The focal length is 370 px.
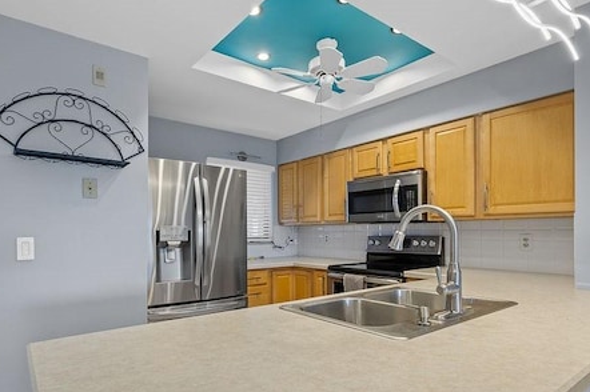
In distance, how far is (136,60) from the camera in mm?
2406

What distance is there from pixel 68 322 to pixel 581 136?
9.78 feet

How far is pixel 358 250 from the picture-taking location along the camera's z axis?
4105mm

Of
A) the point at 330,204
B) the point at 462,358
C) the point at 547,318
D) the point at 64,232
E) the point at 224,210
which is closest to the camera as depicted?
the point at 462,358

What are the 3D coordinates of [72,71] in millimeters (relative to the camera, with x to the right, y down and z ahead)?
(-1324, -733, 2138)

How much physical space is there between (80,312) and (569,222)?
3230 millimetres

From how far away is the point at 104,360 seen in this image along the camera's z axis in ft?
2.78

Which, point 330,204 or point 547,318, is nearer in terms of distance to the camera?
point 547,318

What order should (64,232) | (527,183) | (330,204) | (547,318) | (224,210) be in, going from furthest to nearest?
(330,204)
(224,210)
(527,183)
(64,232)
(547,318)

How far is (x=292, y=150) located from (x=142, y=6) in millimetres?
2719

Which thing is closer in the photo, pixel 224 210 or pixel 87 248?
pixel 87 248

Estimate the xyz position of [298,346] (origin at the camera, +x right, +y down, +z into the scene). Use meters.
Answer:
(0.01, 0.41, 0.97)

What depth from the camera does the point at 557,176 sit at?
244 centimetres

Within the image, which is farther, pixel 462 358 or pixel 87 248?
pixel 87 248

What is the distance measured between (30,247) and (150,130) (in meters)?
1.93

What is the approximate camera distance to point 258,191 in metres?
4.54

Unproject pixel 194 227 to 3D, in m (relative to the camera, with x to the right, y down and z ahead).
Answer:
(-0.79, 0.25, 2.78)

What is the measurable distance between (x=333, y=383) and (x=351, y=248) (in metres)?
3.49

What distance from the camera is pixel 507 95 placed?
272 cm

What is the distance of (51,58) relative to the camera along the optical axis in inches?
81.4

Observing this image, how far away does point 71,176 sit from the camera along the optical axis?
82.1 inches

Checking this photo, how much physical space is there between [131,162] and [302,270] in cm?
215

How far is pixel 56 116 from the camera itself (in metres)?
2.04
